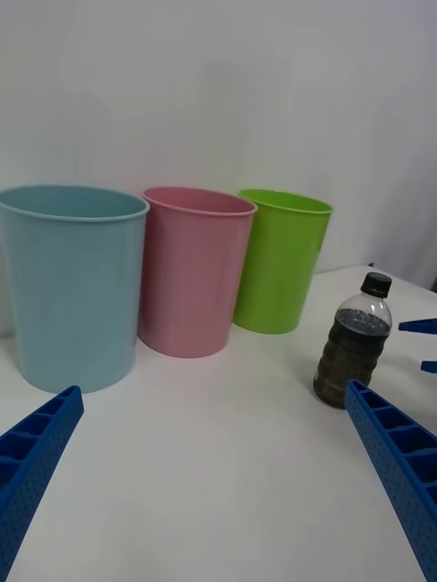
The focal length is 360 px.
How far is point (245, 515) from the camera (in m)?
0.310
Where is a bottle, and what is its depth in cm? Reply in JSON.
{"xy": [359, 332], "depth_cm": 41.0}
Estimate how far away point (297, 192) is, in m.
0.739
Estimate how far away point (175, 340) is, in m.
0.499
